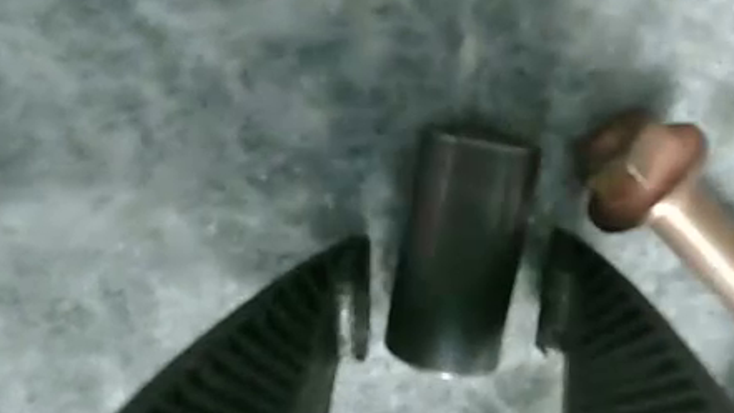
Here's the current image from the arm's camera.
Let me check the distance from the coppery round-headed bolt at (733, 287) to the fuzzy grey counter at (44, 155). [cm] My estimate is 12.2 centimeters.
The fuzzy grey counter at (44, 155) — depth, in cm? 13.1 centimeters.
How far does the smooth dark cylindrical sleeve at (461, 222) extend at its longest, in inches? Roughly 1.6 inches at its longest.
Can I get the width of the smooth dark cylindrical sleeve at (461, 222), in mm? Around 20 millimeters across.
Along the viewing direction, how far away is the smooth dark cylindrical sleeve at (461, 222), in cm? 12.2 centimeters or so.
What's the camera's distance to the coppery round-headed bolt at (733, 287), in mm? Roughly 131 millimeters from the viewpoint.
